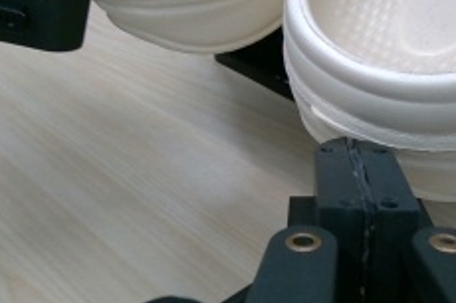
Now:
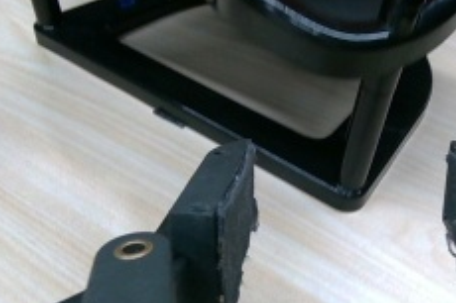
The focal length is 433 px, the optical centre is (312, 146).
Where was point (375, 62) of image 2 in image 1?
out of view
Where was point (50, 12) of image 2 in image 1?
hidden
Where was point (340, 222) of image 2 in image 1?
out of view
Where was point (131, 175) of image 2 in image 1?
hidden
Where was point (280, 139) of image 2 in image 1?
out of view
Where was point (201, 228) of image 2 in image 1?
on the gripper
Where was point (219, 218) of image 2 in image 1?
on the gripper
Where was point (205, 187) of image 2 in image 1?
on the gripper
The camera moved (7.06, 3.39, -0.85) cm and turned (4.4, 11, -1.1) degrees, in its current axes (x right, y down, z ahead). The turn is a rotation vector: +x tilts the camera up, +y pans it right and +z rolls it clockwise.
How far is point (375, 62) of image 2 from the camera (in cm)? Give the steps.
In image 1: out of view, so can't triangulate
Depth ≈ 17.4 cm
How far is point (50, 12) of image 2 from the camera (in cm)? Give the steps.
In image 1: hidden, so can't triangulate
Depth ≈ 30.4 cm
